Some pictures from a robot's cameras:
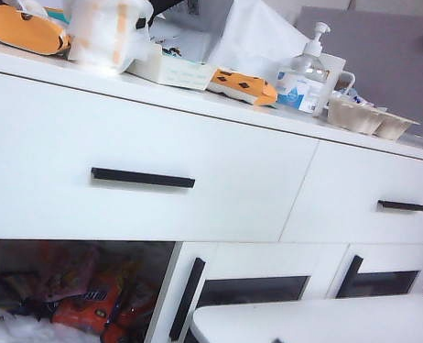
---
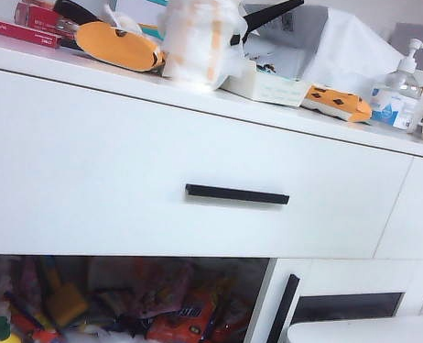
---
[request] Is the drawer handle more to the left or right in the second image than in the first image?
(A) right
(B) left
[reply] A
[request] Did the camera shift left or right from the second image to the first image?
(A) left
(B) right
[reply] B
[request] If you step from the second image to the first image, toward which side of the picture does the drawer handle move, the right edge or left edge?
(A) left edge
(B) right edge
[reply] A
